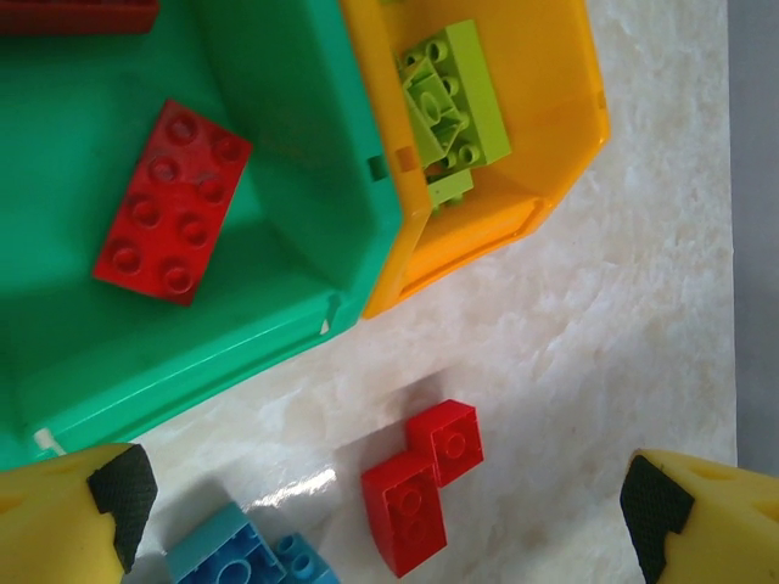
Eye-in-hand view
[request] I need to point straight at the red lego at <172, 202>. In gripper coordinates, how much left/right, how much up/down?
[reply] left by 7.1 centimetres; up by 3.0 centimetres
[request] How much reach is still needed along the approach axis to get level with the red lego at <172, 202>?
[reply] approx. 8.7 centimetres
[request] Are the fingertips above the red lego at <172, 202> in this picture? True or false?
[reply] false
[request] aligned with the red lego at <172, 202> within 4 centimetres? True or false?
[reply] false
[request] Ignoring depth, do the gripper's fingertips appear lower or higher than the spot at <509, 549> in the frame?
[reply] higher
